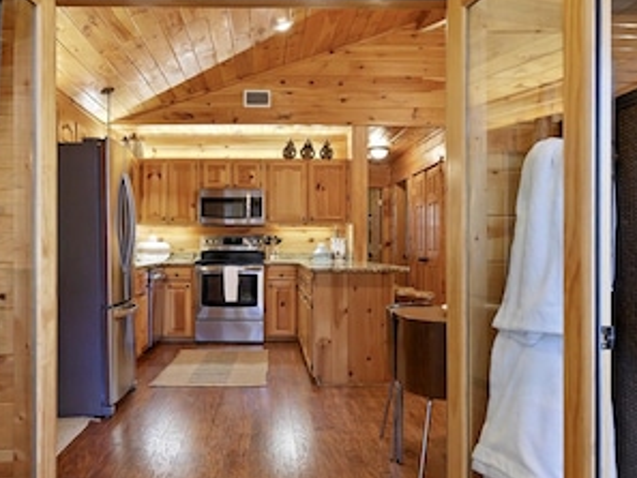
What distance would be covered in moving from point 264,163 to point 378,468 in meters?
4.81

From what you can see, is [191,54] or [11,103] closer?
[11,103]

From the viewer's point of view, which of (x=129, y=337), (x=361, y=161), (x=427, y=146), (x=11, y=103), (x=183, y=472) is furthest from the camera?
(x=427, y=146)

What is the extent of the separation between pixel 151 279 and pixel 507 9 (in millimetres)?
5054

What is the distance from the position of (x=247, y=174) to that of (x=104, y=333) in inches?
142

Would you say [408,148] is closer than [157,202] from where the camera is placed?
No

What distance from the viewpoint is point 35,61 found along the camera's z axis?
6.61 feet

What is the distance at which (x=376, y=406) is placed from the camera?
4.23 metres

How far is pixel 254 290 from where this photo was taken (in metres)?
6.69

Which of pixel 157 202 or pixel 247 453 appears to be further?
pixel 157 202

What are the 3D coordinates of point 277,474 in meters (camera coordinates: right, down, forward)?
(-0.21, 1.14, 2.88)

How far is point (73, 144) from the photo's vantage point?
12.9 ft

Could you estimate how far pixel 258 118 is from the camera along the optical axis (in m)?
5.84

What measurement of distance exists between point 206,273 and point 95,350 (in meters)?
2.73

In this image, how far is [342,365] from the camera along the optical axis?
4.83 meters

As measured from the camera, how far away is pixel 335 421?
3.84 metres

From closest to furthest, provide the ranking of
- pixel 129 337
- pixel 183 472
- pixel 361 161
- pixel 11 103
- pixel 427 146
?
pixel 11 103 < pixel 183 472 < pixel 129 337 < pixel 361 161 < pixel 427 146

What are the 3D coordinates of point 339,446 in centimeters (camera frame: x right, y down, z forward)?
(10, 115, 333)

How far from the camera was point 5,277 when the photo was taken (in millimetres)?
1910

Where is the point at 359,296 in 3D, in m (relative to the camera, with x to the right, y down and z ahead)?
(0.31, 0.46, 4.81)

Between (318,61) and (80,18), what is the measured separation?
8.89ft

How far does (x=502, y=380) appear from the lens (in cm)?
202

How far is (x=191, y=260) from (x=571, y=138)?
5940mm
